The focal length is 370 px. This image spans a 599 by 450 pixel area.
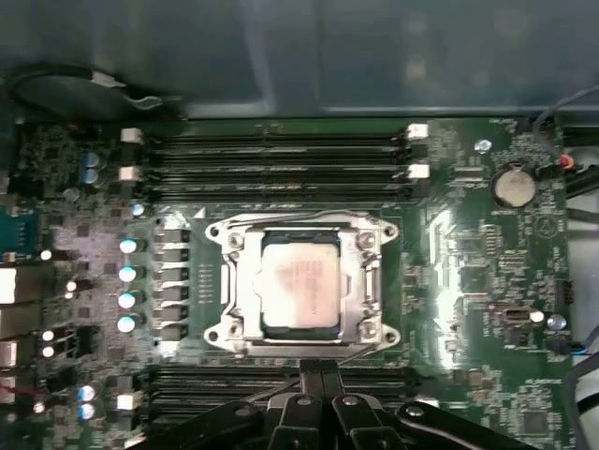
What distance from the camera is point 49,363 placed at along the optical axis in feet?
0.656

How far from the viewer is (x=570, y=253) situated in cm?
21.0

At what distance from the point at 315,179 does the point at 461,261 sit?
9.0cm

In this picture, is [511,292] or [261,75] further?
[511,292]

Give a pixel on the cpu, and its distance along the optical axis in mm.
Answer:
(300,281), 192 mm

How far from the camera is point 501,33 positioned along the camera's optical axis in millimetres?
131

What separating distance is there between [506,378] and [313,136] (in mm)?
164

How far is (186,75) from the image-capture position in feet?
0.545

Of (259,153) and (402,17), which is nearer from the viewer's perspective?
(402,17)

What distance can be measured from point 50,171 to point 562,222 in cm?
28.4

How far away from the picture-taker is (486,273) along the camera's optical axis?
0.647ft

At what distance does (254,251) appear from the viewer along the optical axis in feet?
0.640

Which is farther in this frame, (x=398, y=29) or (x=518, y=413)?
(x=518, y=413)

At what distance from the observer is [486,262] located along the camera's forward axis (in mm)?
198

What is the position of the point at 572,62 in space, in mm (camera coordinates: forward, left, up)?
(151, -113, 68)

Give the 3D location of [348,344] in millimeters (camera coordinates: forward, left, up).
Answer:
(194, -27, -60)

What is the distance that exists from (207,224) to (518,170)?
0.168 m

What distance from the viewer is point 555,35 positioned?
0.434 feet
